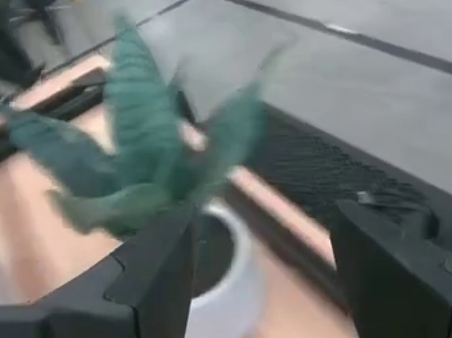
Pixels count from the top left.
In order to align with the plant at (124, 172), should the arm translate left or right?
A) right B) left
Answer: B
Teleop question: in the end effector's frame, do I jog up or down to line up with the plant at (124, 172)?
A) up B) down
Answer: B
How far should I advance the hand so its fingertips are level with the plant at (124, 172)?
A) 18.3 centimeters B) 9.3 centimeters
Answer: A
